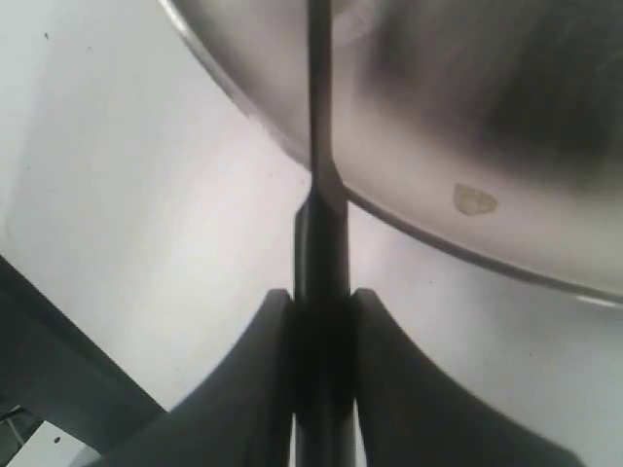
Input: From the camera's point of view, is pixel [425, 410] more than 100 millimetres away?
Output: no
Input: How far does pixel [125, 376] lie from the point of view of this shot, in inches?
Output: 8
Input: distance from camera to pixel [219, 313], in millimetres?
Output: 170
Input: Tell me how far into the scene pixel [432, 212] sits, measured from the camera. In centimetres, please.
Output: 11
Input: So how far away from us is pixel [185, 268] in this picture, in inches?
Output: 7
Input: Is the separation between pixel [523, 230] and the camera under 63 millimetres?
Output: no
